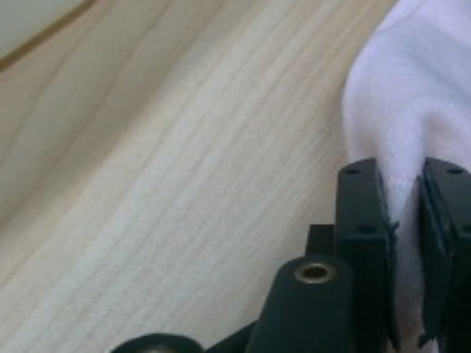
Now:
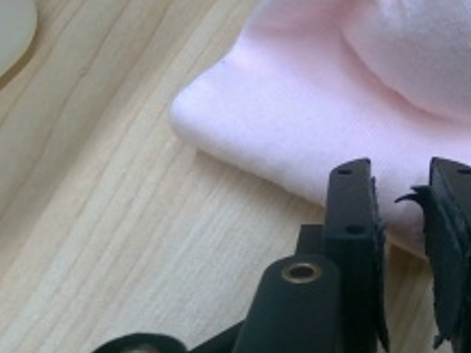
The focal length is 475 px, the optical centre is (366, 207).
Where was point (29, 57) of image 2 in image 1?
[93, 1]
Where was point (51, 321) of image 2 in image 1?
[109, 275]
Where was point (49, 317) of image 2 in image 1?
[106, 270]
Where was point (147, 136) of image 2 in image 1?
[218, 98]
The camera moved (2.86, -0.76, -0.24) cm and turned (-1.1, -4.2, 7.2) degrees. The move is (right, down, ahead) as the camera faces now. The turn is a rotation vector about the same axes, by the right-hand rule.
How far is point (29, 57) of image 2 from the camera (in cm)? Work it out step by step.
In image 1: (93, 1)
Lens distortion: small
With the camera's turn undone = (93, 1) rotated by (1.1, 4.2, -7.2) degrees = (113, 31)
Parallax in x = 113 - 29 = 84 px
Pixels from centre = 113 - 366 = -253 px
Depth = (focal length · move right - pixels from centre · move ahead) / parallax = (475 · 2.86 - (-253) · (-0.24)) / 84 = (1358.5 - 60.72) / 84 = 1297.78 / 84 = 15.4 cm
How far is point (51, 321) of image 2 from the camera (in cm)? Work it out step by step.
In image 1: (109, 275)
Lens distortion: small
With the camera's turn undone = (109, 275) rotated by (1.1, 4.2, -7.2) degrees = (162, 292)
Parallax in x = 162 - 51 = 111 px
Pixels from centre = 162 - 366 = -204 px
Depth = (focal length · move right - pixels from centre · move ahead) / parallax = (475 · 2.86 - (-204) · (-0.24)) / 111 = (1358.5 - 48.96) / 111 = 1309.54 / 111 = 11.8 cm
